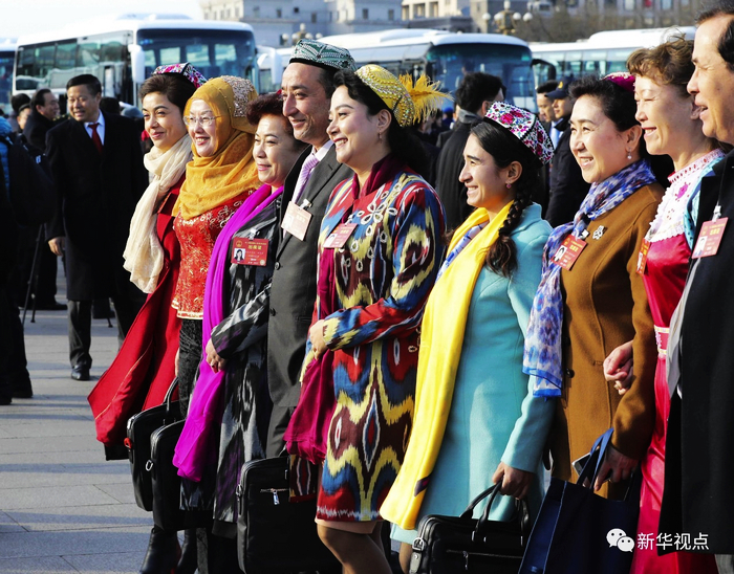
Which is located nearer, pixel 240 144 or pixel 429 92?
pixel 429 92

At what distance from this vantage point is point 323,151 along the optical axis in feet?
26.6

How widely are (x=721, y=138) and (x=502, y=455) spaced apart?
71.4 inches

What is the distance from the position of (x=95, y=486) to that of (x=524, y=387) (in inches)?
216

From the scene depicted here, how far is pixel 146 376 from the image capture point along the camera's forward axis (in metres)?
9.81

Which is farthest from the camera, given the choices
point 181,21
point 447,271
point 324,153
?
point 181,21

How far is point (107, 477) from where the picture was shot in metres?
12.2

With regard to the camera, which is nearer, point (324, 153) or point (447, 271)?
point (447, 271)

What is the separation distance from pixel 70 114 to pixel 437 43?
87.4 ft

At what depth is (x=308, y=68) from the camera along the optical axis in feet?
26.9

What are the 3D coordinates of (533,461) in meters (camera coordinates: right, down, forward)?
(0.46, 0.48, 6.30)

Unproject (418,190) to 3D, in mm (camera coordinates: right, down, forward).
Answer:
(160, -299, 7068)

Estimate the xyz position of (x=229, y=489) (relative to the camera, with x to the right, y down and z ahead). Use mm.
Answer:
(-500, 735, 8321)

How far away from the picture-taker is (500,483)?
6337 mm

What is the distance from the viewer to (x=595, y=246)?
6.03 meters

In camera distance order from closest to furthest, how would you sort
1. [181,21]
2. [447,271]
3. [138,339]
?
[447,271], [138,339], [181,21]

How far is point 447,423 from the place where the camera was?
6759 mm

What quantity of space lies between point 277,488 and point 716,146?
2.52 metres

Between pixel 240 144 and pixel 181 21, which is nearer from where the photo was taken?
pixel 240 144

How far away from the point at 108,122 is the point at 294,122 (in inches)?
389

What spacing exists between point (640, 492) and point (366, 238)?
1.72 meters

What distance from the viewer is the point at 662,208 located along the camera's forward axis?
18.6ft

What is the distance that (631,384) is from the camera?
5.70m
